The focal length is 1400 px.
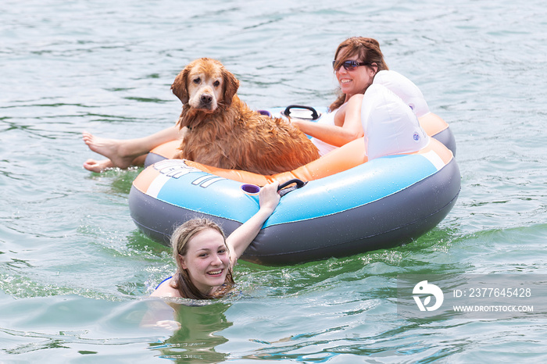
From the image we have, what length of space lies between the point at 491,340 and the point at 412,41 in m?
18.8

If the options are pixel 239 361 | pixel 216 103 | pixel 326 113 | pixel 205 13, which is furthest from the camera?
pixel 205 13

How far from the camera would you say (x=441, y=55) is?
24.0m

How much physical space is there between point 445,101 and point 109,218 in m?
8.26

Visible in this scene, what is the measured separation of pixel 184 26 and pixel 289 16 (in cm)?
230

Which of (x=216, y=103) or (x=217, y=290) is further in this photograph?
(x=216, y=103)

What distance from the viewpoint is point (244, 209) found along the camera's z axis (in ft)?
32.6

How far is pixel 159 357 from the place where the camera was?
298 inches

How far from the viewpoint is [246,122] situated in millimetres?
11672

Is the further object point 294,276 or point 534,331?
point 294,276

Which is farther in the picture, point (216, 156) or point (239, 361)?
point (216, 156)

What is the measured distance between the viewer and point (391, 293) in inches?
356

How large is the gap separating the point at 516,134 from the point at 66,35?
1441 cm

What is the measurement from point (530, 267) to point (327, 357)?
9.07 feet

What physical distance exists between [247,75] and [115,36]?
6247 millimetres

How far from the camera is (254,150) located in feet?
37.4

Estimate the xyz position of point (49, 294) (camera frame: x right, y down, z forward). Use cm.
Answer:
(-149, 75, 933)

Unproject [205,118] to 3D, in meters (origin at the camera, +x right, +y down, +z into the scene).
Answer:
(-0.56, -0.53, 11.59)

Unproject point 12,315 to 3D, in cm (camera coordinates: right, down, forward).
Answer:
(-164, 84, 880)

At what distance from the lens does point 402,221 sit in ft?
32.9

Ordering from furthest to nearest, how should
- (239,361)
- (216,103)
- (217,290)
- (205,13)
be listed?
(205,13)
(216,103)
(217,290)
(239,361)

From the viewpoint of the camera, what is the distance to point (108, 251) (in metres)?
11.1

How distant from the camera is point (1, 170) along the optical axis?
15227 millimetres
